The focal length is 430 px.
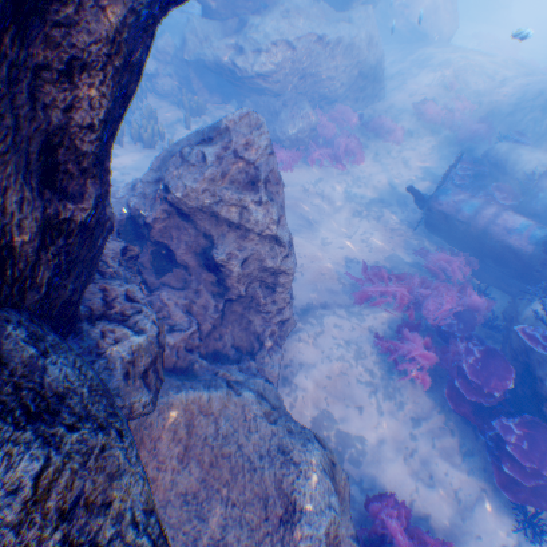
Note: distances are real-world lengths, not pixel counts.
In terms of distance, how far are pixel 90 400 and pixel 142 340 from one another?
1.69 meters

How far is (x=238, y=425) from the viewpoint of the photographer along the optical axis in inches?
209

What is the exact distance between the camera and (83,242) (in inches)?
144

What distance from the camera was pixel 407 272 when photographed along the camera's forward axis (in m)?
11.0

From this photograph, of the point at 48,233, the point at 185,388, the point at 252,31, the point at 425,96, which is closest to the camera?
the point at 48,233

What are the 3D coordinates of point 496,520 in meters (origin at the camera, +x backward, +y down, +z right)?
(-7.30, 4.23, 3.86)

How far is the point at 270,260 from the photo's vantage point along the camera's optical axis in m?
6.76

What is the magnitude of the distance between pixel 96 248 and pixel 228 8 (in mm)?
12218

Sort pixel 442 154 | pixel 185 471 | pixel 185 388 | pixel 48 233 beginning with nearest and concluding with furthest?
pixel 48 233, pixel 185 471, pixel 185 388, pixel 442 154

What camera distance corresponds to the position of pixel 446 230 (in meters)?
11.2

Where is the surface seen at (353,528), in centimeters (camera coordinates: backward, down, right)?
(-583, 340, 110)

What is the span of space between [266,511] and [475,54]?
22530 millimetres

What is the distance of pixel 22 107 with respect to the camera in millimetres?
2686

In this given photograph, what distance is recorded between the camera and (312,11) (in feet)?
46.6

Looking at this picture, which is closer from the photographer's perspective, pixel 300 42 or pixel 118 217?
pixel 118 217

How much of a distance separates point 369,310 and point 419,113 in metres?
11.2

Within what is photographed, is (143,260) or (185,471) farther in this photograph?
(143,260)

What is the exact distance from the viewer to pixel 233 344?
24.3 ft

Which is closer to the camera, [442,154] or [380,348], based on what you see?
[380,348]

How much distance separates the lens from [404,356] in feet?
27.3

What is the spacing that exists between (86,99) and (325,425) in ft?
21.0

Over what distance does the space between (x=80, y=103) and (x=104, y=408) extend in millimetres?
2049

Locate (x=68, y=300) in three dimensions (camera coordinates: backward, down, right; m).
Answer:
(-3.71, 0.21, -1.68)
